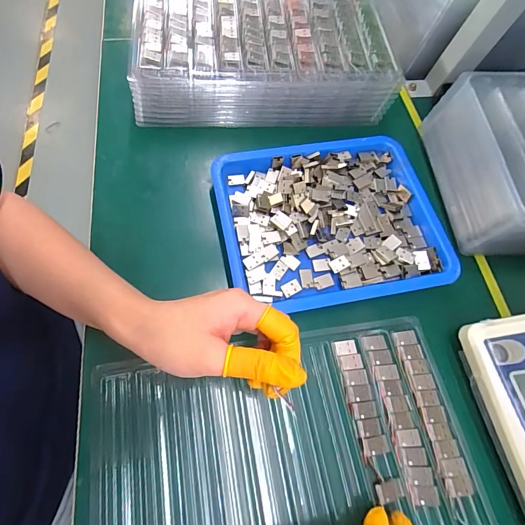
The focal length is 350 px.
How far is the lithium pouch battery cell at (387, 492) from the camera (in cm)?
26.9
